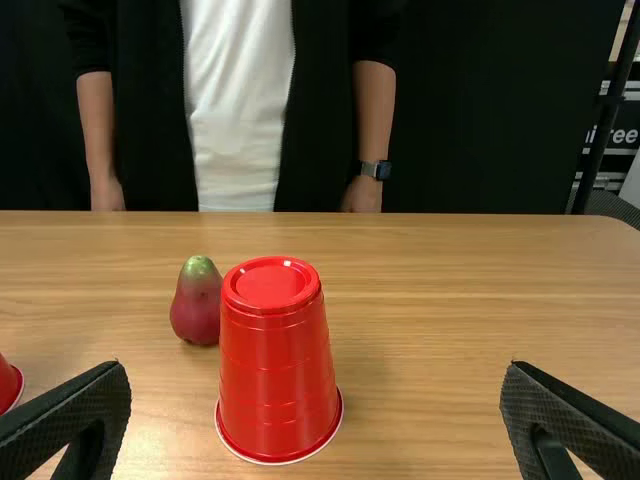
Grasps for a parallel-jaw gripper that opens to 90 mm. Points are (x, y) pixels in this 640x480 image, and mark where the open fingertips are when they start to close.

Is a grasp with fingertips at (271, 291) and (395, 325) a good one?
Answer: No

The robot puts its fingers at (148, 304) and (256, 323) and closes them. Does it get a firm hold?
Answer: No

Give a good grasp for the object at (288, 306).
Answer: [[202, 334], [343, 321]]

